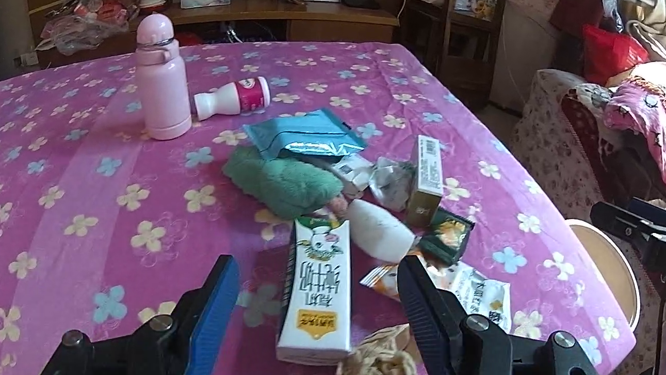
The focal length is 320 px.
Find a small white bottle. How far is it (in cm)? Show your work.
Pixel: (234, 99)
Edges: (194, 106), (270, 91)
Size in the image = sqrt((270 - 194)**2 + (106 - 91)**2) = 77 px
Physical size ~ 11.1 cm
Depth = focal length * physical size / size in the image = 320 * 11.1 / 77 = 46.1 cm
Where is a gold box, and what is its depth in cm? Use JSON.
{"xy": [428, 182], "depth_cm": 29.8}
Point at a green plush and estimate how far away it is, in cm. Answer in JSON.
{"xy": [281, 182], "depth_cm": 28.9}
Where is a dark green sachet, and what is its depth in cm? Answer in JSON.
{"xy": [446, 239], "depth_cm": 26.5}
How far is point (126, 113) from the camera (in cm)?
45.0
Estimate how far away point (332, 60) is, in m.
0.677
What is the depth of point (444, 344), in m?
0.068
